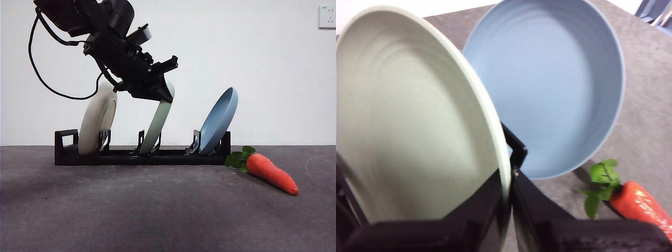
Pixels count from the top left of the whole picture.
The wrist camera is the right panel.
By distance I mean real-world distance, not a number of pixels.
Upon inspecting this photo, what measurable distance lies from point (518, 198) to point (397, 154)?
0.123 metres

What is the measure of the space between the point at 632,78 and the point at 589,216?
0.344 metres

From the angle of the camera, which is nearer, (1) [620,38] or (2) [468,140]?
(2) [468,140]

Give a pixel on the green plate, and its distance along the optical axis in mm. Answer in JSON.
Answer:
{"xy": [409, 126], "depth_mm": 167}

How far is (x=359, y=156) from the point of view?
202 millimetres

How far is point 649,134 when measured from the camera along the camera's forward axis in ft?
1.308

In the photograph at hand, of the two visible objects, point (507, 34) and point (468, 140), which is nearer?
point (468, 140)

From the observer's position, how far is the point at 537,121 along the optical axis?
0.897ft

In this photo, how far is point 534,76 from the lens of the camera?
0.905 ft

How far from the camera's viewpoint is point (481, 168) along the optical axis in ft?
0.467

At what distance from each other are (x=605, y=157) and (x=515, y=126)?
155 mm

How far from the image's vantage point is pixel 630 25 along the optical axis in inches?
26.33

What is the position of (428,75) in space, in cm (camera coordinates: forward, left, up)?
(14.9, 5.0, 3.1)

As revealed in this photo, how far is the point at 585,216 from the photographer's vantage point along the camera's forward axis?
289mm

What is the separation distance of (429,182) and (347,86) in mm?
98

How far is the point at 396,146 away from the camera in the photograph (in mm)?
180

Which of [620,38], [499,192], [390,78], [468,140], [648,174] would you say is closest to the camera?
[499,192]

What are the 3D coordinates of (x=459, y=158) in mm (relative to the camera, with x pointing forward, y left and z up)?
(150, 31, -20)
